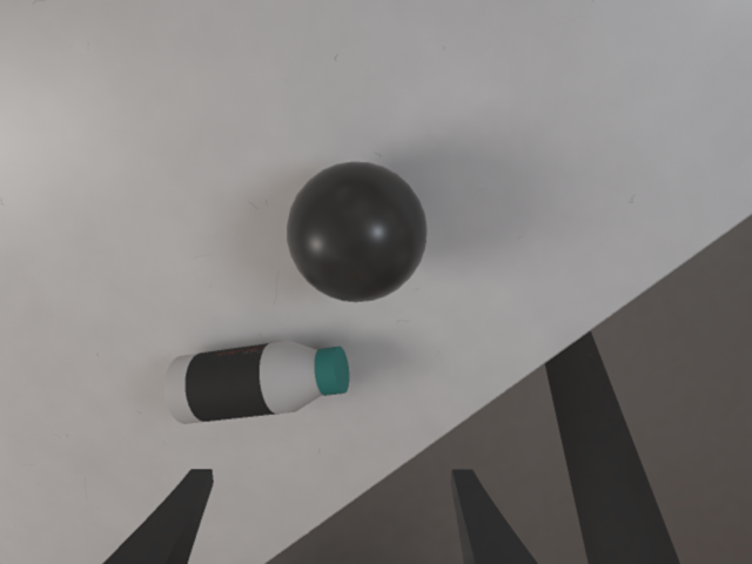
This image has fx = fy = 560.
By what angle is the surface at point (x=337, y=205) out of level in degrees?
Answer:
41 degrees
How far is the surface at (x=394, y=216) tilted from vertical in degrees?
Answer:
39 degrees
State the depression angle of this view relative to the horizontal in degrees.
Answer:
63 degrees
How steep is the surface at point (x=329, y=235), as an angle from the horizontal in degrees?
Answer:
22 degrees
